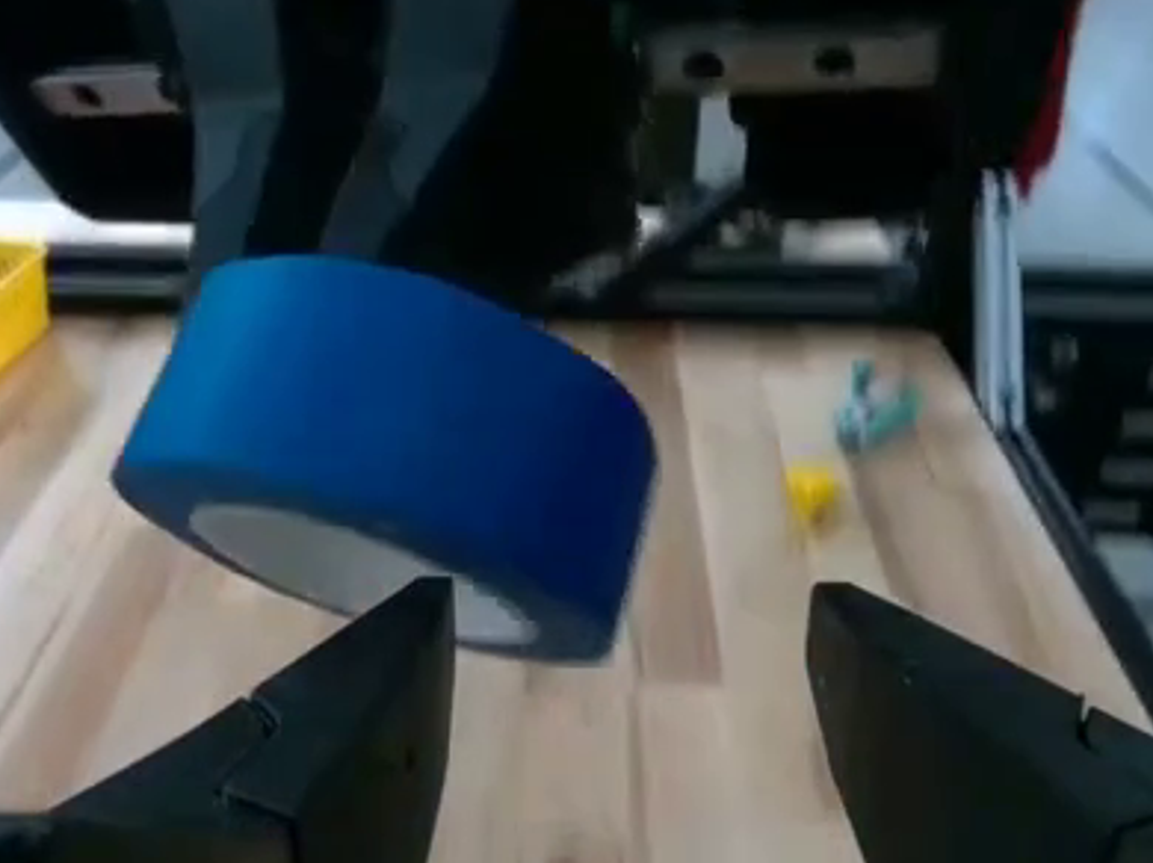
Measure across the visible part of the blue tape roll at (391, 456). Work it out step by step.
Physical size ≈ 5.5 cm
Edges: (167, 362), (636, 543)
Size in pixels = √((636 − 167)² + (543 − 362)²) = 503 px
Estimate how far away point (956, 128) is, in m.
0.154
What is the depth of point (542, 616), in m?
0.109
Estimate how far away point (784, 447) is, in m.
0.565
